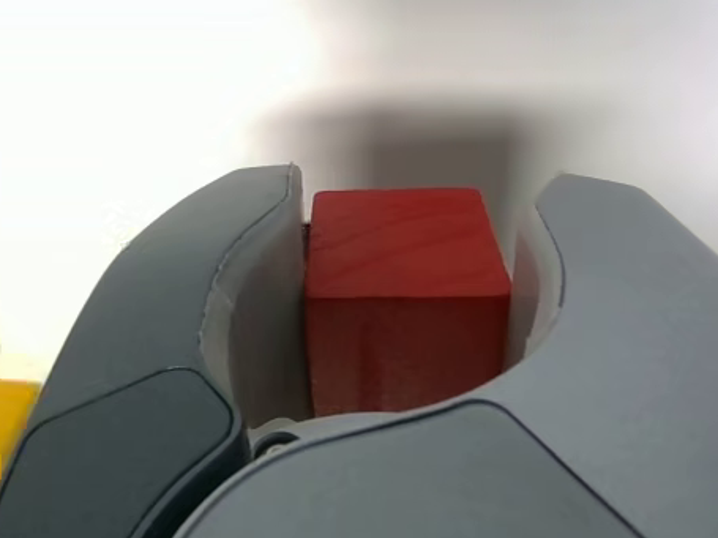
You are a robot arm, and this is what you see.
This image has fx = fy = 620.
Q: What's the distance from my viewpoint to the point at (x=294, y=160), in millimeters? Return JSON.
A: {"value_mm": 209}
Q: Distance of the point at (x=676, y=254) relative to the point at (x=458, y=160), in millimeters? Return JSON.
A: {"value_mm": 133}
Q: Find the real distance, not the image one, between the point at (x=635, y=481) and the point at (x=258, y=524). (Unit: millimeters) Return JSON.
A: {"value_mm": 34}
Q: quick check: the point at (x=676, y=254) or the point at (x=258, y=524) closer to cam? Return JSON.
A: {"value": "point at (x=258, y=524)"}
